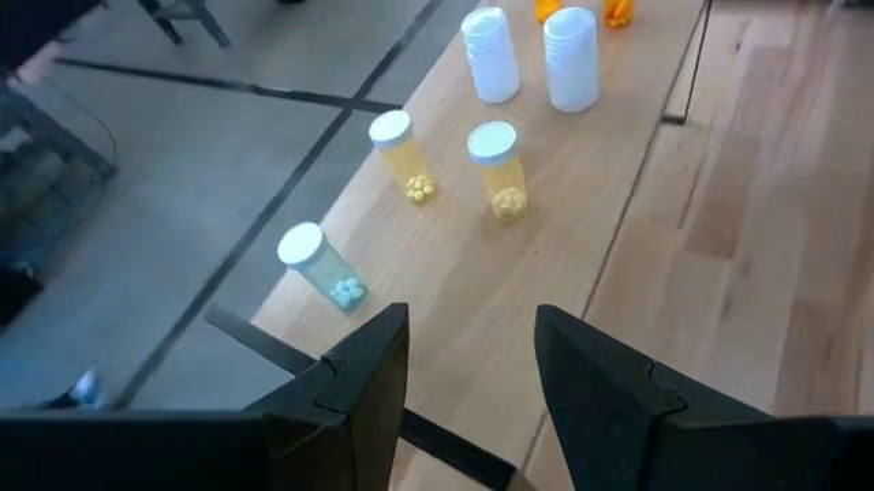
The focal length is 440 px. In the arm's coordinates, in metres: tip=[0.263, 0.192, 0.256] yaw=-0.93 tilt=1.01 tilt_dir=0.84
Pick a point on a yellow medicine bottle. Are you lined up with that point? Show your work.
Yellow medicine bottle: pixel (392, 137)
Where the gripper would land if lowered vertically: (542, 440)
Error right in the image ≈ -0.059 m
Error up in the image ≈ 0.160 m
Image right, in the arm's axes = (cos(yaw), sin(yaw)) = (cos(-0.93), sin(-0.93)) = (0.598, -0.802)
Image up, in the arm's axes = (-sin(yaw), cos(yaw)) = (0.802, 0.598)
Move = error right × image right + error up × image up = -0.059 × (0.598, -0.802) + 0.160 × (0.802, 0.598) = (0.093, 0.143) m
New position = tip + move = (0.263, 0.192) + (0.093, 0.143) = (0.356, 0.335) m
Distance to move = √(0.093² + 0.143²) = 0.171 m
Lined up (within 0.02 m)? 0.171 ≥ 0.02, so no
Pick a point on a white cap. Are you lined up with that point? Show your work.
White cap: pixel (489, 141)
Where the gripper would land if lowered vertically: (542, 440)
Error right in the image ≈ -0.003 m
Error up in the image ≈ 0.135 m
Image right, in the arm's axes = (cos(yaw), sin(yaw)) = (cos(-0.93), sin(-0.93)) = (0.598, -0.802)
Image up, in the arm's axes = (-sin(yaw), cos(yaw)) = (0.802, 0.598)
Move = error right × image right + error up × image up = -0.003 × (0.598, -0.802) + 0.135 × (0.802, 0.598) = (0.106, 0.083) m
New position = tip + move = (0.263, 0.192) + (0.106, 0.083) = (0.369, 0.275) m
Distance to move = √(0.106² + 0.083²) = 0.135 m
Lined up (within 0.02 m)? 0.135 ≥ 0.02, so no
